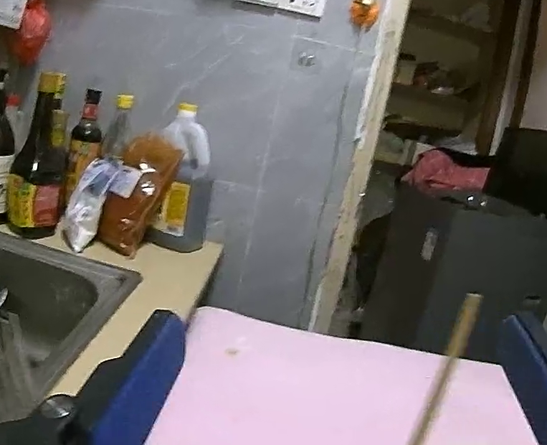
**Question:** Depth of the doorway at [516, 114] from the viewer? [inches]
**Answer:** 69.9 inches

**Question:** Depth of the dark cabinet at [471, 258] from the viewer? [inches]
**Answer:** 47.6 inches

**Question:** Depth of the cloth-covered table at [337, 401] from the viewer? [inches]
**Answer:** 16.9 inches

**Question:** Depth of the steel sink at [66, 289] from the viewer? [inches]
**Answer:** 23.8 inches

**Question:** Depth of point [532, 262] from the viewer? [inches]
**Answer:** 48.2 inches

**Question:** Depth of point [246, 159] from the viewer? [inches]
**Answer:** 32.2 inches

